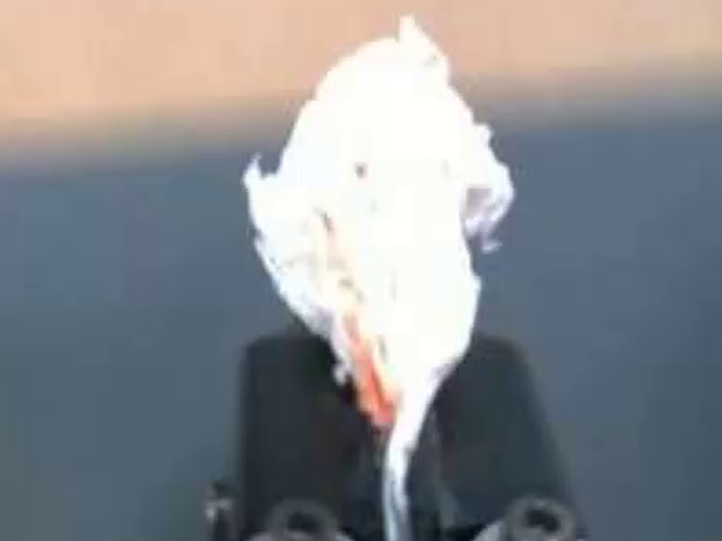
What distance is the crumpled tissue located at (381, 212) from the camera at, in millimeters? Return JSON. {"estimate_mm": 129}
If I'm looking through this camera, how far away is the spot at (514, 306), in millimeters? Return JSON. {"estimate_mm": 254}
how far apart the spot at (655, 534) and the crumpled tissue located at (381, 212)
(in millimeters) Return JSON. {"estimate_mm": 113}
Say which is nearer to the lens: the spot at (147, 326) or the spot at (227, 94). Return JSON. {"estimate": "spot at (147, 326)"}
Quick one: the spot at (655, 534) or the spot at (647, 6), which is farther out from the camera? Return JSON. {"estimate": "spot at (647, 6)"}
